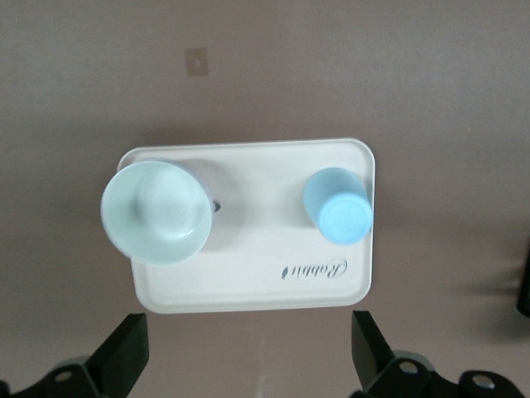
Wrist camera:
**Question:** How far ahead along the tool axis is the light blue cup @ column 335, row 197 from the TCP (m)? Number only.
**Answer:** 0.179

**Question:** Robot, how far up or down in your own frame do you need to shift to line up with the light blue cup @ column 335, row 197 (m)? Number only. Count up as positive.
**Answer:** 0.037

**Question:** What left-right shift would put the TCP in line with the light blue cup @ column 335, row 197 (m)? Number only. Positive means right.
**Answer:** 0.071

